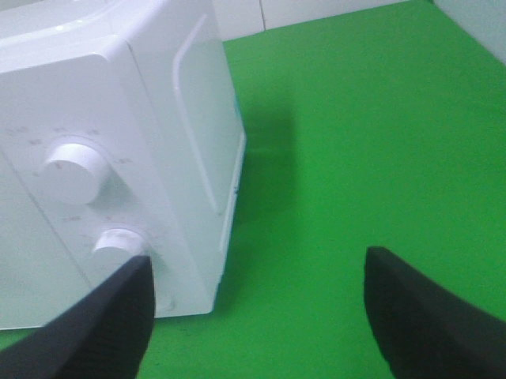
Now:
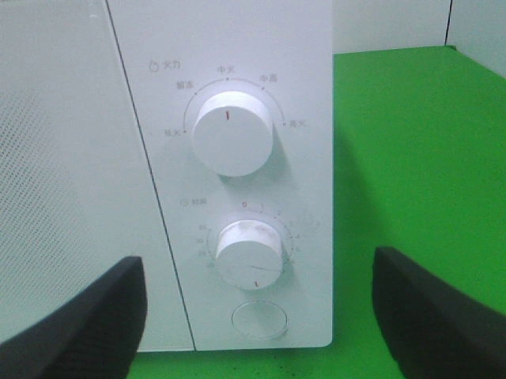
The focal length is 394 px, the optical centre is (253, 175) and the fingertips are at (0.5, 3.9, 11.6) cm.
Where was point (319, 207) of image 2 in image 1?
[163, 216]
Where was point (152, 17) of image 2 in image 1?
out of view
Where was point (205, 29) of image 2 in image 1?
[35, 105]
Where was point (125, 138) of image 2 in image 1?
[9, 180]
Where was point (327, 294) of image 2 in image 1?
[194, 275]
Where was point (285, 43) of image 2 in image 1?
[95, 108]
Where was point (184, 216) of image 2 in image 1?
[69, 229]
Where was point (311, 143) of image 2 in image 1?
[140, 173]
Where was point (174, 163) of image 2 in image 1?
[48, 194]
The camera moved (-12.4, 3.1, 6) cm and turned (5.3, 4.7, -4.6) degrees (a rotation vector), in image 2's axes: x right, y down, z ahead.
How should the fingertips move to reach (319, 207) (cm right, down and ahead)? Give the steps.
Same point in image 1: (163, 216)
Lens distortion: small
Without the rotation = (163, 216) rotated by (-5.3, -4.7, 4.6) degrees = (122, 246)
Parallax in x = 122 - 319 = -197 px
Pixels from centre = 122 - 253 = -131 px
Depth = (focal length * move right - pixels from centre * move ahead) / parallax = (394 * (-12.4) - (-131) * 6) / (-197) = (-4885.6 - (-786)) / (-197) = -4099.6 / (-197) = 20.8 cm
Right of the camera = (x - centre x) * depth / focal length = (319 - 253) * 20.8 / 394 = 3.5 cm
Down from the camera = (y - centre y) * depth / focal length = (207 - 175) * 20.8 / 394 = 1.7 cm
Offset = (right, down, depth) - fingertips = (3.5, 1.7, 20.8) - (0.5, 3.9, 11.6) = (3.0, -2.2, 9.2) cm
Between the fingers? no
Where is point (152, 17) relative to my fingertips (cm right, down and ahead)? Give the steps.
Same point in image 1: out of view, so can't triangulate
Estimated depth ~ 16.6 cm
Right of the camera = (x - centre x) * depth / focal length = (152 - 253) * 16.6 / 394 = -4.3 cm
Down from the camera = (y - centre y) * depth / focal length = (17 - 175) * 16.6 / 394 = -6.7 cm
Offset = (right, down, depth) - fingertips = (-4.3, -6.7, 16.6) - (0.5, 3.9, 11.6) = (-4.8, -10.6, 5.0) cm
Between the fingers? no
